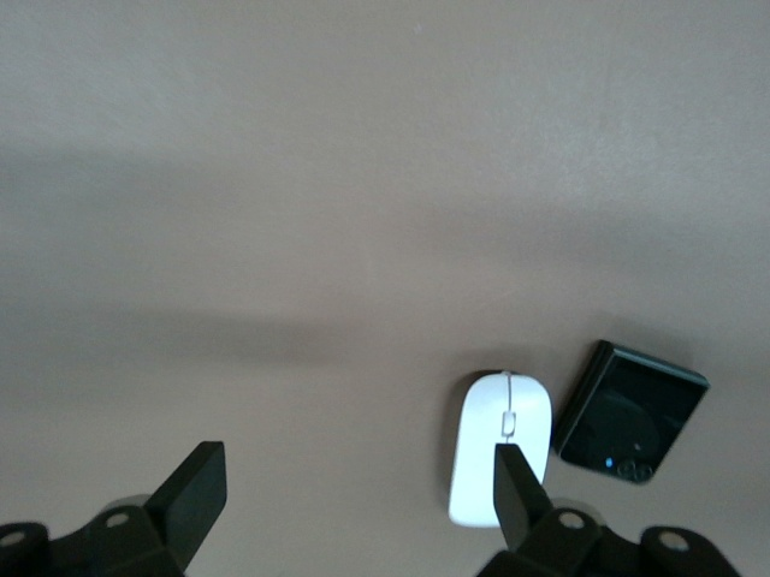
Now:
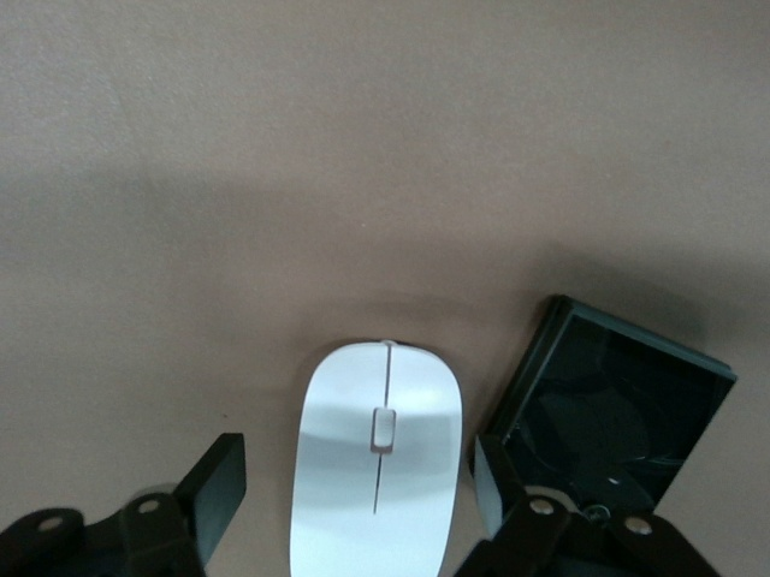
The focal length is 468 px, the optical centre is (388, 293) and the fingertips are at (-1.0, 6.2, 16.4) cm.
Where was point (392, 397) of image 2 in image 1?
[513, 405]
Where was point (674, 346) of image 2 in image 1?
[672, 368]
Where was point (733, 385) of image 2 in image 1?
[707, 390]
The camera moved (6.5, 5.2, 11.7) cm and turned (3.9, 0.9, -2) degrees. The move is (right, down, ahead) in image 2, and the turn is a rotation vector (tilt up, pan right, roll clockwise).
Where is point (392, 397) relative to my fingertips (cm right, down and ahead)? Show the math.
In image 1: (513, 405)
Lens distortion: small
Without the rotation = (513, 405) rotated by (-3.9, -0.9, 2) degrees = (503, 443)
Parallax in x = 503 − 392 = 111 px
Pixels from centre = 503 − 388 = 115 px
Depth = (focal length × move right − pixels from centre × move ahead) / parallax = (468 × 6.5 − 115 × 11.7) / 111 = (3042 − 1345.5) / 111 = 1696.5 / 111 = 15.3 cm
Right of the camera = (x − centre x) × depth / focal length = (392 − 388) × 15.3 / 468 = 0.1 cm
Down from the camera = (y − centre y) × depth / focal length = (397 − 293) × 15.3 / 468 = 3.4 cm
From the fingertips = (right, down, depth) − fingertips = (0.1, 3.4, 15.3) − (-1.0, 6.2, 16.4) = (1.1, -2.8, -1.1) cm
Between the fingers? no
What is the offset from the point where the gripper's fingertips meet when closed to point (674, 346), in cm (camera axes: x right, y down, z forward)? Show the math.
In image 1: (672, 368)
Lens distortion: small
Without the rotation = (672, 368) rotated by (-3.9, -0.9, 2) degrees = (663, 410)
Parallax in y = 410 − 346 = 64 px
Pixels from centre = 410 − 293 = 117 px
Depth = (focal length × move down − pixels from centre × move ahead) / parallax = (468 × 5.2 − 117 × 11.7) / 64 = (2433.6 − 1368.9) / 64 = 1064.7 / 64 = 16.6 cm
Right of the camera = (x − centre x) × depth / focal length = (674 − 388) × 16.6 / 468 = 10.1 cm
Down from the camera = (y − centre y) × depth / focal length = (346 − 293) × 16.6 / 468 = 1.9 cm
From the fingertips = (right, down, depth) − fingertips = (10.1, 1.9, 16.6) − (-1.0, 6.2, 16.4) = (11.1, -4.3, 0.2) cm
Between the fingers? no
